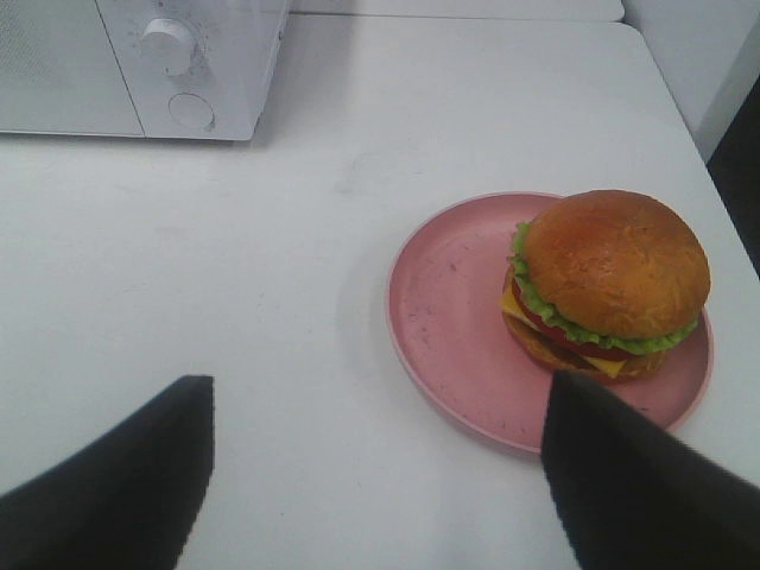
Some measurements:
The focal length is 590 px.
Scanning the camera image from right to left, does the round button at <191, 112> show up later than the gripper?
yes

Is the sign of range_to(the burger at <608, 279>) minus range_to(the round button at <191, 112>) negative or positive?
negative

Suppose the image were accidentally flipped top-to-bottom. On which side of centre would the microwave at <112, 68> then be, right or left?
left

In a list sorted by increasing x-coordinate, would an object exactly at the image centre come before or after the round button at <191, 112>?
after

